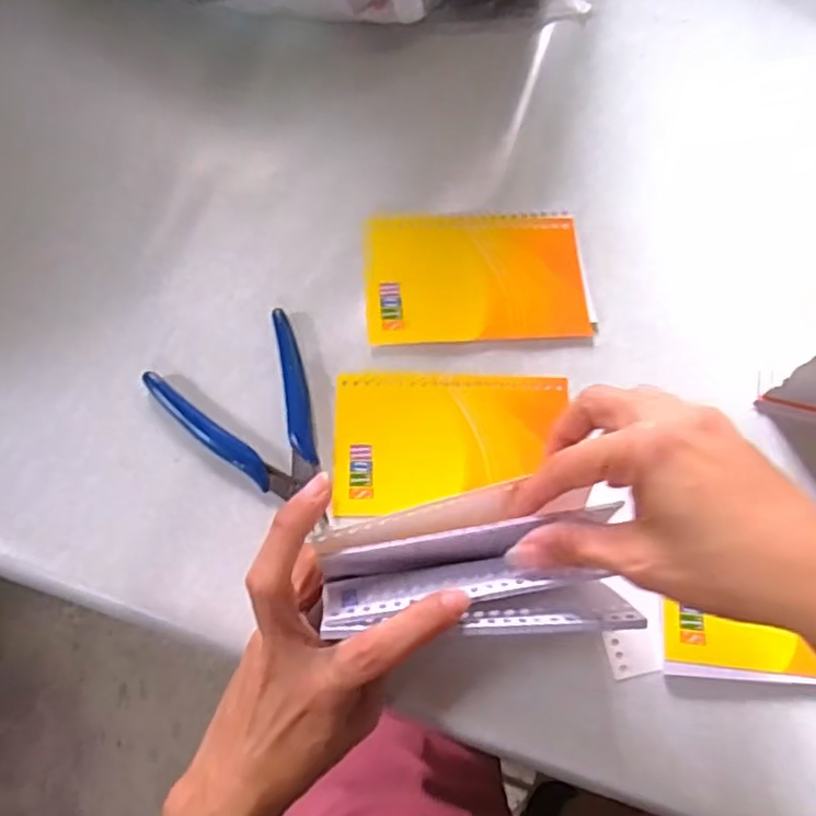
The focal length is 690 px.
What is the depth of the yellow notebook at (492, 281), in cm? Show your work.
Edges: (364, 282), (584, 274)
True size across the view ≈ 12.9 cm
Apparent size = √((584 - 364)² + (282 - 274)²) = 220 px
Distance = focal length · true size / apparent size = 690 · 12.9 / 220 = 40.5 cm
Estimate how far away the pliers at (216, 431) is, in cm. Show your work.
Edges: (142, 376), (317, 474)
True size across the view ≈ 10.6 cm
Apparent size = √((317 - 142)² + (474 - 376)²) = 201 px
Distance = focal length · true size / apparent size = 690 · 10.6 / 201 = 36.4 cm
